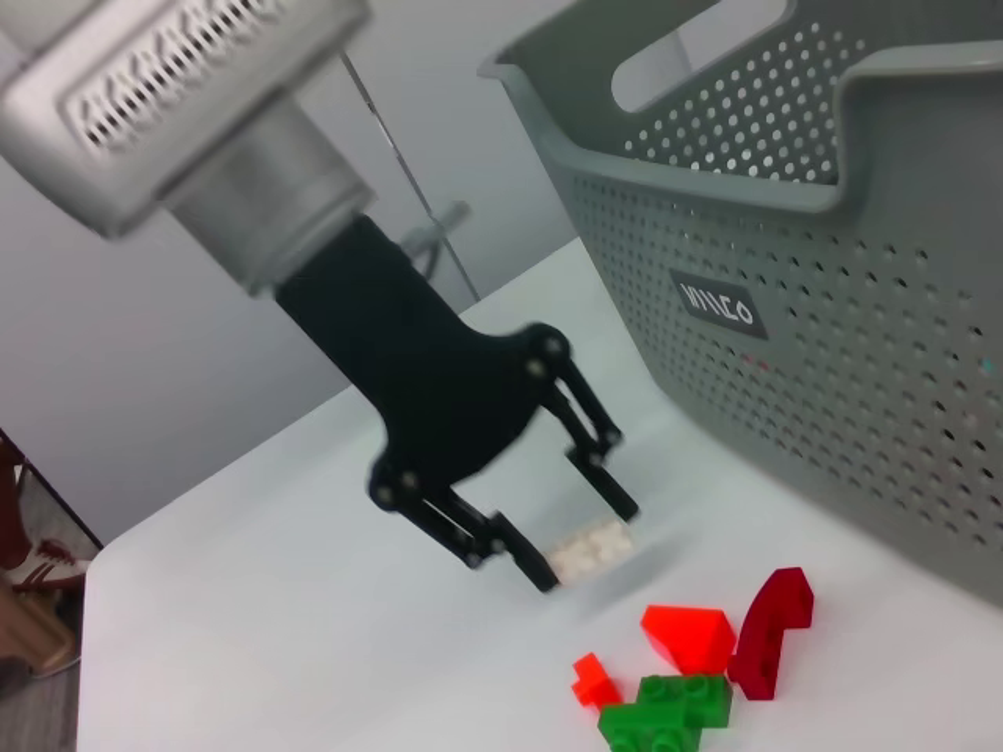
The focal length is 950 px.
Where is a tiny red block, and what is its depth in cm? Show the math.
Location: (593, 688)
Opposite edges: (577, 663), (606, 706)
Span in the image = sqrt((606 - 577)^2 + (706 - 663)^2) = 52 px
Real span ≈ 1.9 cm
Distance from the camera = focal length * real span / span in the image = 950 * 1.9 / 52 = 34.7 cm
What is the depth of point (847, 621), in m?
0.340
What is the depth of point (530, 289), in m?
0.729
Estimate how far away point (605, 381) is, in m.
0.558
